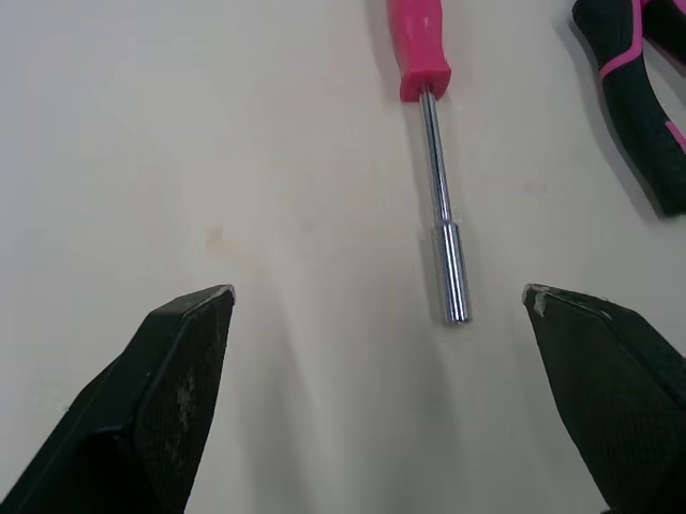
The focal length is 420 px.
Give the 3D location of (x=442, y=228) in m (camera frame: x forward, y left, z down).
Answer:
(0.150, -0.034, -0.011)

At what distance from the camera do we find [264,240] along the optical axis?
0.155 meters

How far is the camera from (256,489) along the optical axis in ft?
0.429

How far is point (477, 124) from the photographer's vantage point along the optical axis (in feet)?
0.535

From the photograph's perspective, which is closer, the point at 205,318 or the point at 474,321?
the point at 205,318

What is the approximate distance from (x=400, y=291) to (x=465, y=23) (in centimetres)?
11.9

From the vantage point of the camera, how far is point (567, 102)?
6.57 inches

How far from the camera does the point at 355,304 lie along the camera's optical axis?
147 millimetres

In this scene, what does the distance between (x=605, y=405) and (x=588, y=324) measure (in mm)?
14

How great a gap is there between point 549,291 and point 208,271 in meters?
0.112

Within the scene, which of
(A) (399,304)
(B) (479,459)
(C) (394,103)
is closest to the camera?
(B) (479,459)

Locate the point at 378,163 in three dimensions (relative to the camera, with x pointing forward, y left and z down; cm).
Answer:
(16.2, -1.2, -3.7)

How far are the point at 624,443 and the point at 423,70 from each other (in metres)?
0.138

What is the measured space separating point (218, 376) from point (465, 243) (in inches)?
3.89

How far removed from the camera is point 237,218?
0.157 metres

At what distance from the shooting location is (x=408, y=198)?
157 millimetres

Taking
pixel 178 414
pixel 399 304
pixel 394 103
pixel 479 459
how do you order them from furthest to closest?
pixel 394 103, pixel 399 304, pixel 479 459, pixel 178 414

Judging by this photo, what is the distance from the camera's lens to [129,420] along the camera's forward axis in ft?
0.183

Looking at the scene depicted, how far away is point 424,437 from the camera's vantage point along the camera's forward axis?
134mm

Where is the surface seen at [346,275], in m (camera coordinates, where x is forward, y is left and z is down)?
(0.150, 0.000, 0.006)

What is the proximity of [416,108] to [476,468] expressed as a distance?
0.131 meters

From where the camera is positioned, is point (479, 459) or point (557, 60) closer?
point (479, 459)
